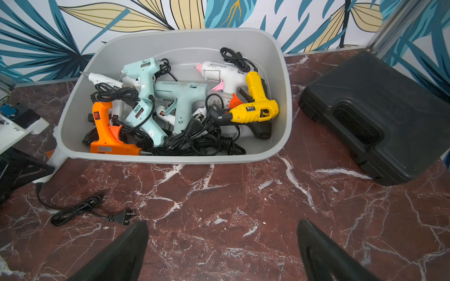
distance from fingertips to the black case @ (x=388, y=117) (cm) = 38.0
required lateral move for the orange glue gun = left
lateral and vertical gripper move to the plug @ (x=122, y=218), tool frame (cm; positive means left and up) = (19.9, -18.6)
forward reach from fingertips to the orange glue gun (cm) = 22.5
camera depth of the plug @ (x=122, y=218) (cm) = 31.6
